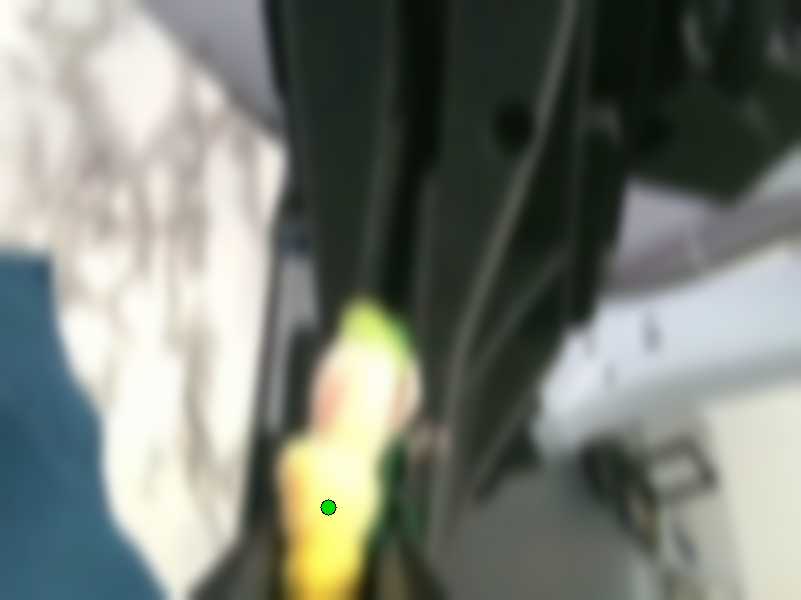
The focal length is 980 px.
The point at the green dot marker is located 0.023 meters from the end effector's fingertips.
